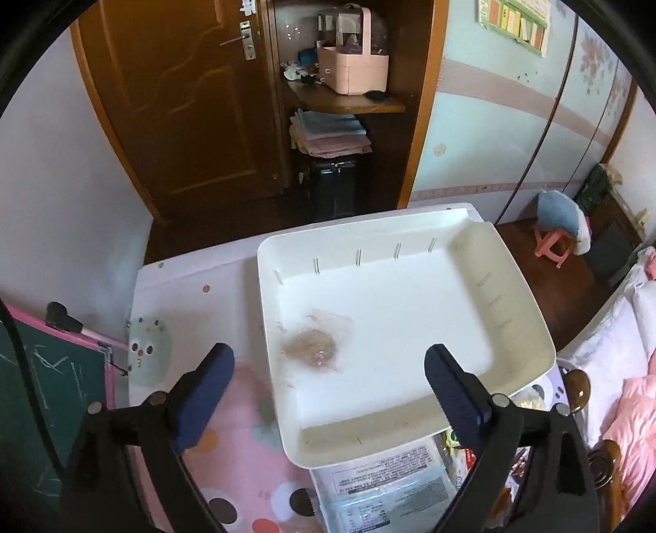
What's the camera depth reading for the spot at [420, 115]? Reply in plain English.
The range from the camera to the spot at [420, 115] is 0.575 meters.
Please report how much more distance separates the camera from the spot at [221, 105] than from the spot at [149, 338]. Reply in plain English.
With the spot at [149, 338] set to zero depth, the spot at [221, 105] sits at 0.559 meters.
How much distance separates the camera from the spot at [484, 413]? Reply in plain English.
The distance from the camera to the spot at [484, 413] is 0.061 meters.
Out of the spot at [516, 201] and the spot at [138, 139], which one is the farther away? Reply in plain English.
Comparing how far the spot at [516, 201] and the spot at [138, 139] are from the camera, the farther is the spot at [516, 201].
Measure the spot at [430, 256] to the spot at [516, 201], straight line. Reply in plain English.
Measured in 3D, the distance from the spot at [430, 256] to the spot at [516, 201] is 1.265 meters.
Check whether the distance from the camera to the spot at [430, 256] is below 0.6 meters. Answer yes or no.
yes
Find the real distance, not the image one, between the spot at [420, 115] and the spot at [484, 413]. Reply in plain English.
Going straight from the spot at [420, 115] to the spot at [484, 413] covers 0.756 meters.
